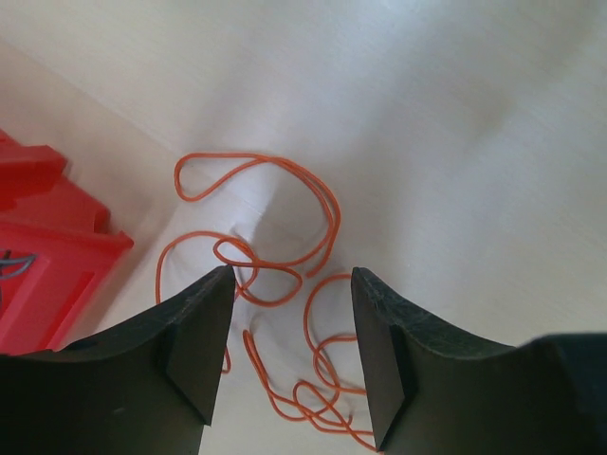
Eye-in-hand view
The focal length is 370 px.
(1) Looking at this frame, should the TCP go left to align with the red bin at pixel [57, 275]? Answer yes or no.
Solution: yes
